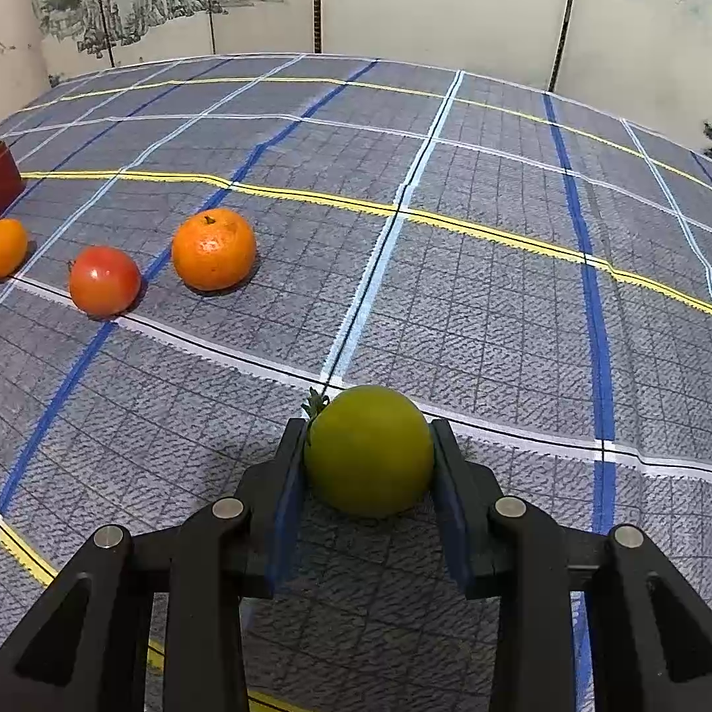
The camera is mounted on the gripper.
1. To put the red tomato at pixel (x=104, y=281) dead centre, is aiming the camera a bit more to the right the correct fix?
no
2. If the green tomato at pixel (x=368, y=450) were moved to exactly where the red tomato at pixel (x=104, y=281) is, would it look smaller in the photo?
yes
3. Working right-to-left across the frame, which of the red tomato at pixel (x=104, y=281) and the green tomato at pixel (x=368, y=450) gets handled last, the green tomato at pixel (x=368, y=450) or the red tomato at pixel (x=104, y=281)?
the red tomato
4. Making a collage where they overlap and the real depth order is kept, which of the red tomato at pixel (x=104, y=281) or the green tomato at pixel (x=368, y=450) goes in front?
the green tomato
